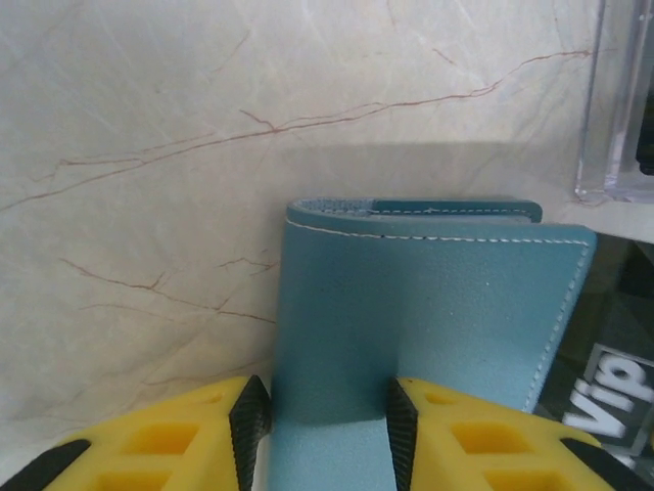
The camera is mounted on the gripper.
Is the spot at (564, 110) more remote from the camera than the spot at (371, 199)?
Yes
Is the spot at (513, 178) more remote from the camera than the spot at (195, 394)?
Yes
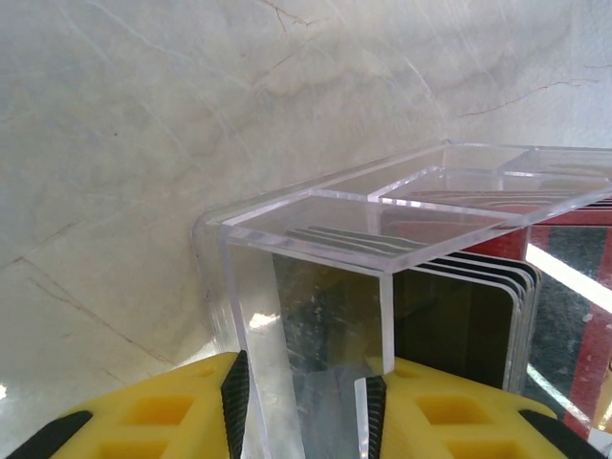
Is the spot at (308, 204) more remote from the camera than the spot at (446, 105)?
No
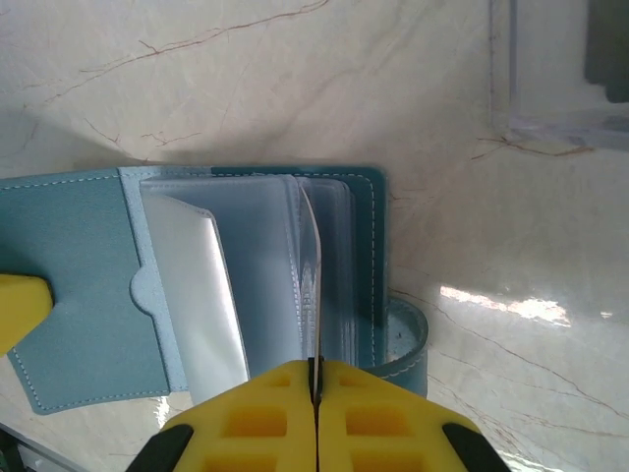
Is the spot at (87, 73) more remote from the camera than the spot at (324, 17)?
Yes
